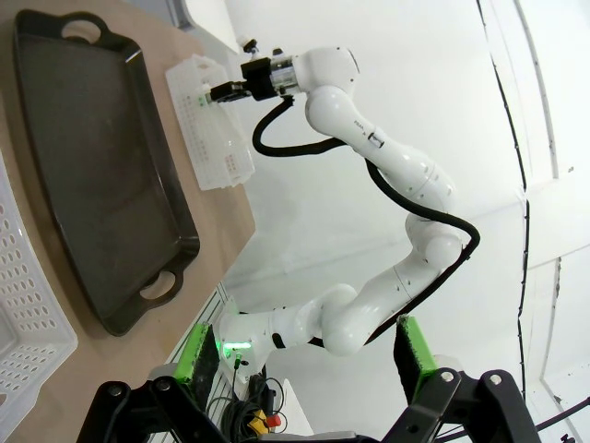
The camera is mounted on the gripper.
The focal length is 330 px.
**Question:** Which of the spot at pixel (x=80, y=17) and the spot at pixel (x=159, y=219) is at the front, depth-wise?
**Answer:** the spot at pixel (x=80, y=17)

**Question:** Where along the depth axis is the spot at pixel (x=245, y=113), counting from the camera, in meters?
**Answer:** 1.44 m

**Question:** Judge whether the spot at pixel (x=562, y=289) lies more than 4 m away from the camera. (yes/no)
**Answer:** no

**Question:** Quick one: depth of the spot at pixel (x=578, y=150), in meters?
**Answer:** 1.33 m

**Question:** Please estimate how far the spot at pixel (x=80, y=17) lies from the spot at pixel (x=353, y=214). I need it in meters.
**Answer:** 1.58 m

**Question:** How far is the spot at pixel (x=353, y=214) from where the picture was taken, in meters?
**Answer:** 1.76 m

